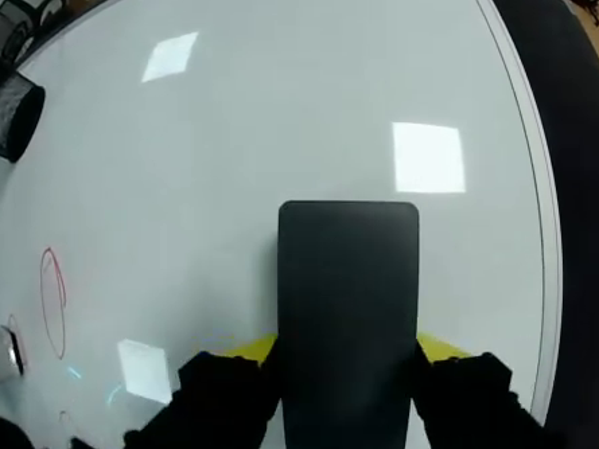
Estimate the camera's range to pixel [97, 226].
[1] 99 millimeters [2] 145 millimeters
[2]
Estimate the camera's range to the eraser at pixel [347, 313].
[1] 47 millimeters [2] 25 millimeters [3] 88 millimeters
[3]
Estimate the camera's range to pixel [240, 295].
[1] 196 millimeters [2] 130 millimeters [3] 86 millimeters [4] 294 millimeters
[2]
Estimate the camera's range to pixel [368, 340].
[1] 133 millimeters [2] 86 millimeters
[2]
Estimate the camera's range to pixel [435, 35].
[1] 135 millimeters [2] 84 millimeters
[1]
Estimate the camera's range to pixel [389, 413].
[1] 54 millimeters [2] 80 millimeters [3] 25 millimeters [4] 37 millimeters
[2]
